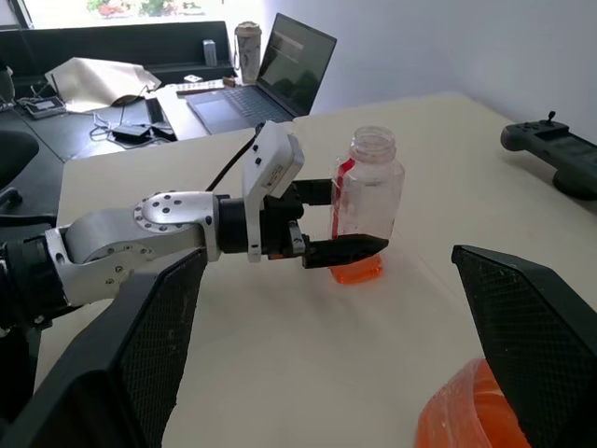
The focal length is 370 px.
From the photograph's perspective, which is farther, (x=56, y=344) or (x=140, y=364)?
(x=56, y=344)

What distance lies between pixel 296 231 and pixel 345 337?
0.360ft

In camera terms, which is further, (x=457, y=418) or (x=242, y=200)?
(x=242, y=200)

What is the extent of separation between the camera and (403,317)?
13.98 inches

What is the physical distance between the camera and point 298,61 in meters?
1.021

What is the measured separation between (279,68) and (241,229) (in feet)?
2.985

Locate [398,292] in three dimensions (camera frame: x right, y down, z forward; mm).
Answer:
(107, 70, 379)

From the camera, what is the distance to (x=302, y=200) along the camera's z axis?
370 millimetres

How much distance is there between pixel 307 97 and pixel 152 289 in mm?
992

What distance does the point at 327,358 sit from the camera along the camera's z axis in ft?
1.055

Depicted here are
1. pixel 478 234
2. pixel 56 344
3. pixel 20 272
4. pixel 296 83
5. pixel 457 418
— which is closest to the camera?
pixel 457 418

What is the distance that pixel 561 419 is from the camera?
6.3 centimetres

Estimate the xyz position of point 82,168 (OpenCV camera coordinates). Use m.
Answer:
(-0.324, -0.086, 0.558)

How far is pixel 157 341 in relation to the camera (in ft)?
0.230

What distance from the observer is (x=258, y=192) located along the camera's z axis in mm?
288

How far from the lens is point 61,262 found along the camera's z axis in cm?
25.8

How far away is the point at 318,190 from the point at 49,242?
0.234m

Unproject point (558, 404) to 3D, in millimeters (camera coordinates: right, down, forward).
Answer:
(46, 31, 64)

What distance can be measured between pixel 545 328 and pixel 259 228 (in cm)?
25.3

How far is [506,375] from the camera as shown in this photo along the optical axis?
8.0cm

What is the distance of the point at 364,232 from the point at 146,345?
11.42 inches

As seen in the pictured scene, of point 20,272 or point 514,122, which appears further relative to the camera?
point 514,122

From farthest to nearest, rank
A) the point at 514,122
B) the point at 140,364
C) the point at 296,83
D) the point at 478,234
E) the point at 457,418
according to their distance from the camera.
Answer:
the point at 296,83 → the point at 514,122 → the point at 478,234 → the point at 457,418 → the point at 140,364
